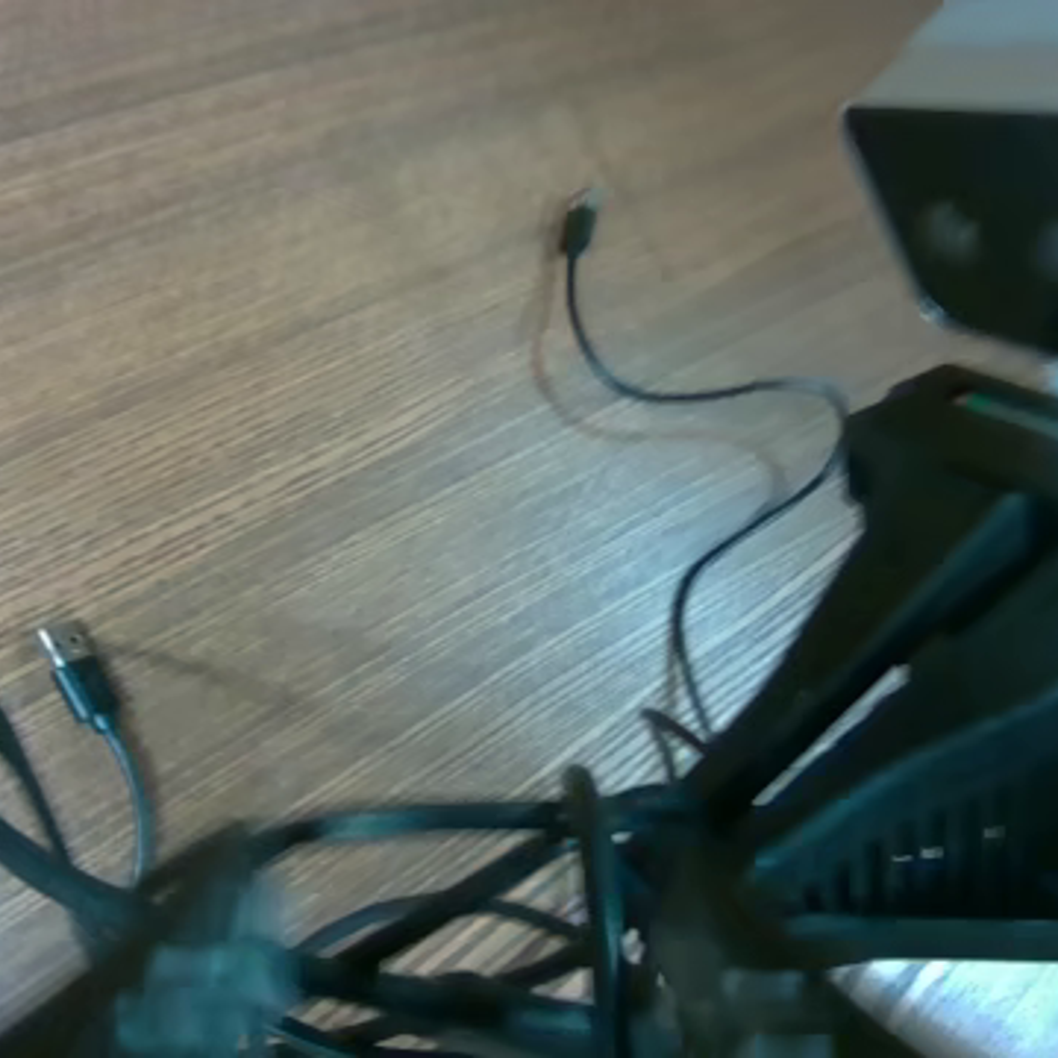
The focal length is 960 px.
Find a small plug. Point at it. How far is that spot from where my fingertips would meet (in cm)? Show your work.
Where the fingertips would meet: pixel (465, 869), depth ≈ 9.5 cm
Small plug: pixel (77, 671), depth ≈ 27.6 cm
Forward = object depth - fingertip depth = 27.6 - 9.5 = 18.1 cm
Right of the fingertips ≈ -11.4 cm
Down from the fingertips ≈ 0.7 cm
Straight-line distance = √(forward² + right² + down²) = √(18.1² + (-11.4)² + 0.7²) = 21.4 cm
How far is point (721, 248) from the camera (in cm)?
40.7
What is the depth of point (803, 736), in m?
0.128
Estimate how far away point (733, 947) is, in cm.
6.8
